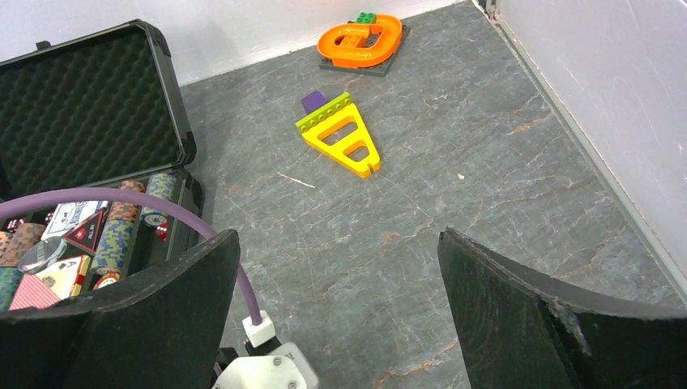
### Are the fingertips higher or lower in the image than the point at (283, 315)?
Higher

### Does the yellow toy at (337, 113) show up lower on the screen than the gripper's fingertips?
Nope

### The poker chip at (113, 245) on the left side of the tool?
Yep

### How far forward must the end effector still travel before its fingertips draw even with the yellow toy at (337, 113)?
~36.1 centimetres

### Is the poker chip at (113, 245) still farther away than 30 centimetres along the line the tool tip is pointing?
Nope

